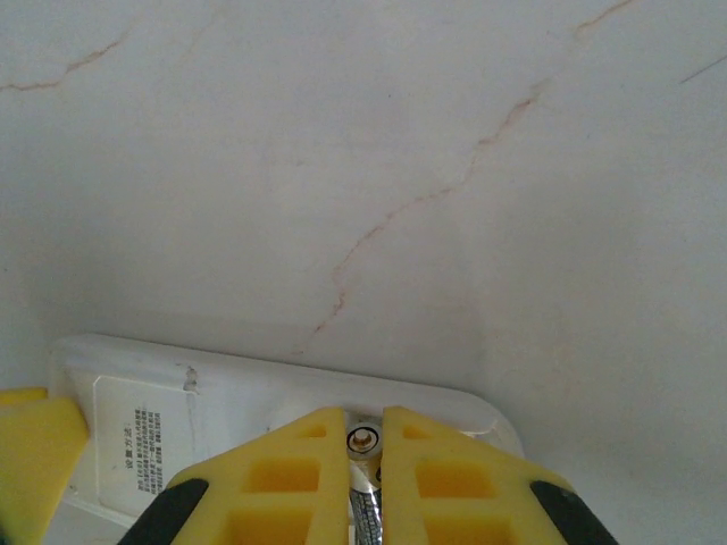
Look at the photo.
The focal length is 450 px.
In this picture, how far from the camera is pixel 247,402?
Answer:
About 0.103m
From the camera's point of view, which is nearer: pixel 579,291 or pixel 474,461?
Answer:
Pixel 474,461
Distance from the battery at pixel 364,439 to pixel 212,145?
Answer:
About 0.089m
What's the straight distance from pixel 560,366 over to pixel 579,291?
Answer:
About 0.017m
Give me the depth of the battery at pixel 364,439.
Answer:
About 0.091m
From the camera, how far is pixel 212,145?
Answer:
About 0.126m
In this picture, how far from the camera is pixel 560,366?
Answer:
About 0.096m
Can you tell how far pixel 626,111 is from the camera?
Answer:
About 0.087m
